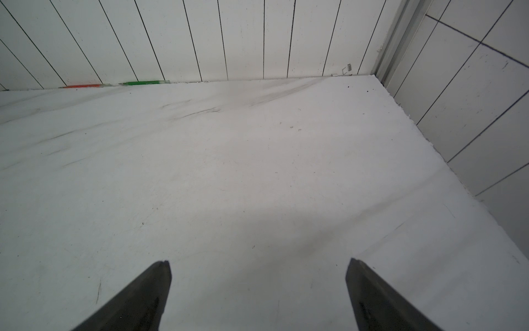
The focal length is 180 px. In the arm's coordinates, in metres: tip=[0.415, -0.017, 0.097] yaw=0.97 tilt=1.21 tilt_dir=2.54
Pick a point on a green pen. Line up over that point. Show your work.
Green pen: pixel (144, 83)
Spot straight below the gripper: (258, 300)
Gap right in the image ≈ -0.239 m
Gap up in the image ≈ 0.351 m
Image right, in the arm's axes = (cos(yaw), sin(yaw)) = (cos(0.97), sin(0.97)) = (0.565, 0.825)
Image up, in the arm's axes = (-sin(yaw), cos(yaw)) = (-0.825, 0.565)
Move = gap right × image right + gap up × image up = -0.239 × (0.565, 0.825) + 0.351 × (-0.825, 0.565) = (-0.425, 0.001) m
Goal = tip + move = (0.415, -0.017) + (-0.425, 0.001) = (-0.010, -0.016) m
Length of the move = √((-0.425)² + 0.001²) = 0.425 m
Lined up to begin with (within 0.02 m)? 0.425 ≥ 0.02, so no
